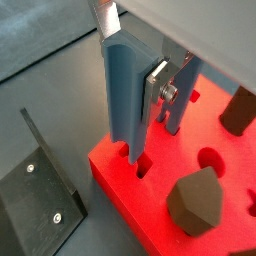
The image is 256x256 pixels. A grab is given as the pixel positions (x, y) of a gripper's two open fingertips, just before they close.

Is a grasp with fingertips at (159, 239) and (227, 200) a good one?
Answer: Yes

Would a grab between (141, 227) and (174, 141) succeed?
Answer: No

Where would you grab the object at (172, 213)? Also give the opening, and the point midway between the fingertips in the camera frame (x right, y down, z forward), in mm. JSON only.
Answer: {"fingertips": [[171, 175], [213, 247]], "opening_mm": 62, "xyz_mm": [68, 63, 161]}

